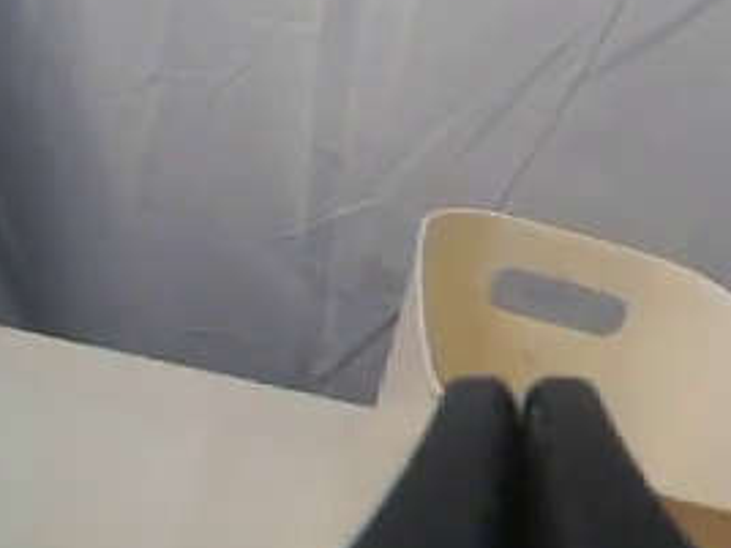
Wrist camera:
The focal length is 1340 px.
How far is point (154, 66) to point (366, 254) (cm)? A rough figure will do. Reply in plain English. Going straight from point (154, 66) to point (366, 254) covers 19 cm.
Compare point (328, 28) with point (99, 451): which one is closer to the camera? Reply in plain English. In the comparison between point (328, 28) and point (99, 451), the closer to the camera is point (99, 451).
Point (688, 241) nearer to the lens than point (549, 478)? No.
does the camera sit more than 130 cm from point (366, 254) No.
